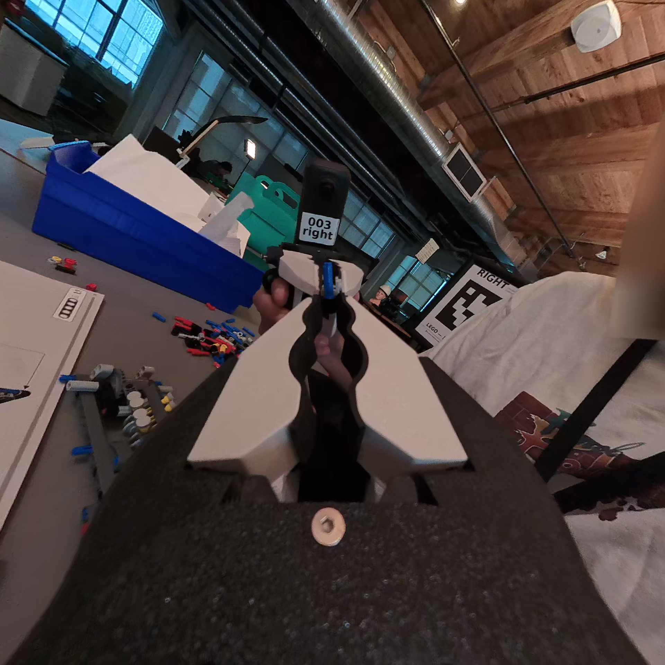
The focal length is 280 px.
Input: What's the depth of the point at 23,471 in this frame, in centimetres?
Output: About 14.8 centimetres.
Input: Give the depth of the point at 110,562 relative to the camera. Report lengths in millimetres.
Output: About 48 millimetres from the camera.
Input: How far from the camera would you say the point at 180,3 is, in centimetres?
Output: I'd say 469.3 centimetres.
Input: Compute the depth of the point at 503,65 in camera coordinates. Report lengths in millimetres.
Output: The point at 503,65 sits about 2456 millimetres away.
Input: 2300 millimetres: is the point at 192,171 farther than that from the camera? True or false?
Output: true
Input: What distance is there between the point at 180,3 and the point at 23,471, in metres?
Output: Best guess: 7.605 metres.
